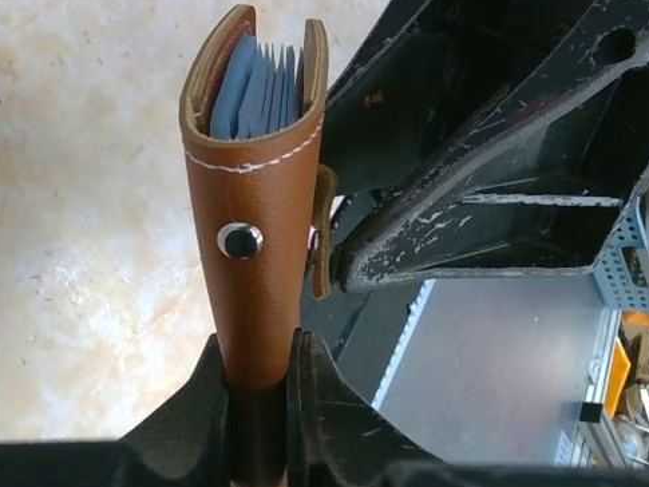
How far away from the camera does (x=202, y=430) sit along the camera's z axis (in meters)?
0.083

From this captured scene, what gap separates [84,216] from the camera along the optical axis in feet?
0.925

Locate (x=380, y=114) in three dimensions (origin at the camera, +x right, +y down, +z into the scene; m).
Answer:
(0.016, -0.039, 0.179)

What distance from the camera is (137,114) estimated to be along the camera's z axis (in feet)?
1.022

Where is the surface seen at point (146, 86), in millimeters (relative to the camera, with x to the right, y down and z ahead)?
(-100, -88, 319)

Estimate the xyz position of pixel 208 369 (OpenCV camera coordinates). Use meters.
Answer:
(-0.022, 0.024, 0.107)

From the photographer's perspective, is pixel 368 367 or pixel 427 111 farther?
pixel 368 367

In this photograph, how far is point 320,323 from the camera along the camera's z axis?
1.337 feet

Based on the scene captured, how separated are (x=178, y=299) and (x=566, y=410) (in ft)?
2.038

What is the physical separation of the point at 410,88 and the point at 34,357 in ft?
0.668

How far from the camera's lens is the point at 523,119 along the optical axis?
14.0 centimetres

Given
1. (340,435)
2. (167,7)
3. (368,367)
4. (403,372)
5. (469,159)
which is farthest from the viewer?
(403,372)

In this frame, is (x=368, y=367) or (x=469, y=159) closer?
(x=469, y=159)

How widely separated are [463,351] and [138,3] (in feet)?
1.356

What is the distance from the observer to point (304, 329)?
0.396 m

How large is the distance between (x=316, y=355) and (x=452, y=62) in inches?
4.46

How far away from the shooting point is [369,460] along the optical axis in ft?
0.249

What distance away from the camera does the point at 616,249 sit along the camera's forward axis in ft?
2.678

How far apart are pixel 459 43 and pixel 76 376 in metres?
0.223

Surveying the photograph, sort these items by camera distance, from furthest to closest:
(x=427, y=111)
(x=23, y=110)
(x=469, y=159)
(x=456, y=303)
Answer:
(x=456, y=303) > (x=23, y=110) > (x=427, y=111) > (x=469, y=159)

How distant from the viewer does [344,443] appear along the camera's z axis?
3.22 inches

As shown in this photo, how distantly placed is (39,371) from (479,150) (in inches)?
8.68

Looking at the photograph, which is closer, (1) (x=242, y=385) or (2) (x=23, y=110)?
(1) (x=242, y=385)
